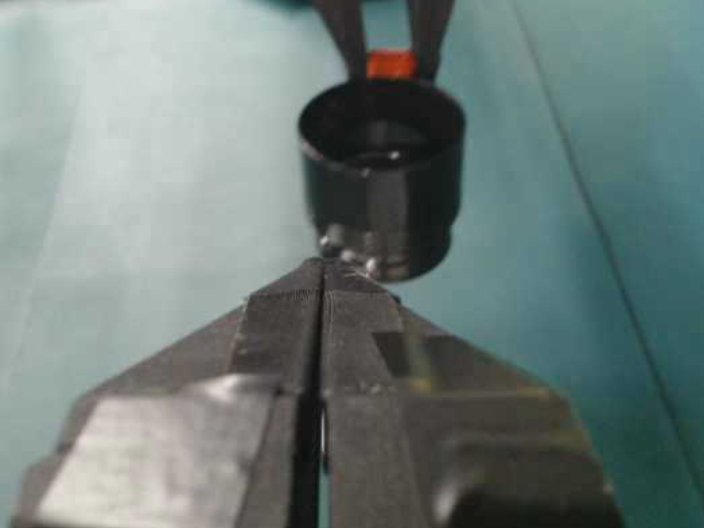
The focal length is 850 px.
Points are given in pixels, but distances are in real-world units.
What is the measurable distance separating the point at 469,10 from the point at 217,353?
2.227 feet

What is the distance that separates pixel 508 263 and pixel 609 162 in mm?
118

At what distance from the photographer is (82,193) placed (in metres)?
0.570

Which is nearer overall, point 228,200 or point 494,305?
point 494,305

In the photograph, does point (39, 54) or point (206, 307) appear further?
point (39, 54)

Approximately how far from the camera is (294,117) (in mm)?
615

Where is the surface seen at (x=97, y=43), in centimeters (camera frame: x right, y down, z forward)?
(-21.8, -18.9, 72.4)

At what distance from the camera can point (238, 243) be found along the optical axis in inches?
20.46

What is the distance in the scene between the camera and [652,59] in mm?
634

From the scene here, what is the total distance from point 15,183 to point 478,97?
33.3 cm

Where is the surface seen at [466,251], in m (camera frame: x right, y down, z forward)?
(0.067, -0.008, 0.498)

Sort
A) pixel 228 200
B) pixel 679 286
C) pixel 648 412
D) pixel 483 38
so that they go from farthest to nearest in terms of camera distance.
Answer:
pixel 483 38 → pixel 228 200 → pixel 679 286 → pixel 648 412

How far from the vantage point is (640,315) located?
449mm

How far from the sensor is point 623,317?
1.475 feet

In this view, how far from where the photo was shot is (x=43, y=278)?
20.12 inches

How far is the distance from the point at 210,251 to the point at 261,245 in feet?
0.103

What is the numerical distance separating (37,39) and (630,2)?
0.510m

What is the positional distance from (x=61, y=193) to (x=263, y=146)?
0.462 ft

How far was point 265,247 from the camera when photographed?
514 mm

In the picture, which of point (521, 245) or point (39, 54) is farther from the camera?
point (39, 54)

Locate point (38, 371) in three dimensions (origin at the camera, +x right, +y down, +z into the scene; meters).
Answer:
(-0.170, 0.058, 0.456)

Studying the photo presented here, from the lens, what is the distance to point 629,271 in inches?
18.65

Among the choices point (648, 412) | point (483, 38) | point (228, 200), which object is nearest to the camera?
point (648, 412)
